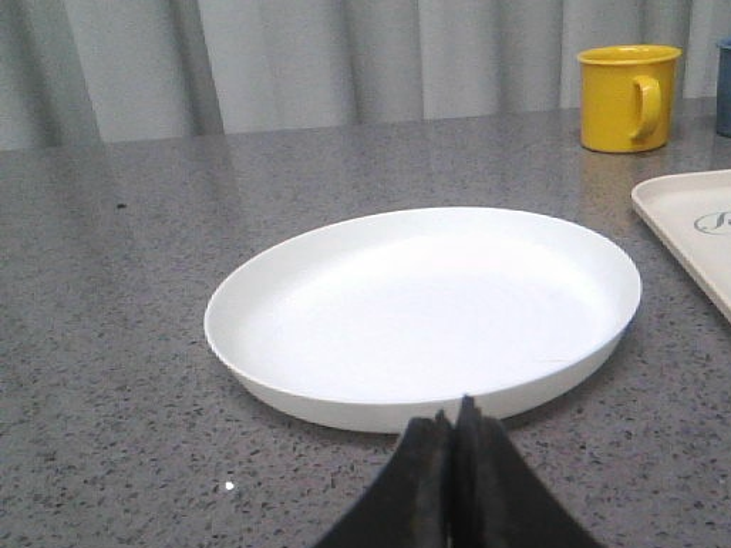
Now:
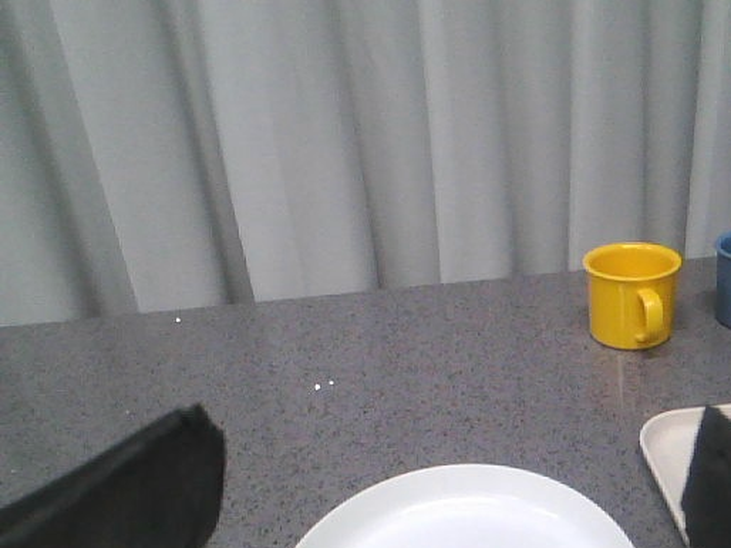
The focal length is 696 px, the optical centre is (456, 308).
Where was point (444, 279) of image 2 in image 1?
[427, 116]
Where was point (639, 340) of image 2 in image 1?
[633, 138]
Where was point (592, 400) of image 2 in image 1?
[581, 184]
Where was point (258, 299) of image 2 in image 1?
[229, 132]
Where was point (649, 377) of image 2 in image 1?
[643, 170]
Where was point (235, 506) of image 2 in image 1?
[189, 258]
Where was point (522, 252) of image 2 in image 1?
[512, 90]
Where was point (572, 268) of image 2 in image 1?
[563, 106]
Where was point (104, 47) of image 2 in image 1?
out of view
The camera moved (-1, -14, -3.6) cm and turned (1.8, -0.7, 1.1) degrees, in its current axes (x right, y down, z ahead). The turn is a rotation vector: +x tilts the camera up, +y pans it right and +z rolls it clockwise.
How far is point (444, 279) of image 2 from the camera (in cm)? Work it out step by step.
Match in image 1: (427, 116)
Lens distortion: small
Corrected for the turn = (427, 116) rotated by (-1.8, 0.7, -1.1) degrees = (432, 140)
Disparity in y = 140 − 279 = -139 px
Pixels from centre = 140 − 308 = -168 px
Depth = (focal length × move down − pixels from centre × move ahead) / disparity = (696 × (-14) − (-168) × (-3.6)) / (-139) = (-9744 − 604.8) / (-139) = -10348.8 / (-139) = 74.5 cm
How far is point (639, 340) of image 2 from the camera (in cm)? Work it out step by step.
Match in image 1: (633, 138)
Lens distortion: small
Corrected for the turn = (633, 138) rotated by (-1.8, 0.7, -1.1) degrees = (638, 157)
Disparity in y = 157 − 340 = -183 px
Pixels from centre = 157 − 308 = -151 px
Depth = (focal length × move down − pixels from centre × move ahead) / disparity = (696 × (-14) − (-151) × (-3.6)) / (-183) = (-9744 − 543.6) / (-183) = -10287.6 / (-183) = 56.2 cm
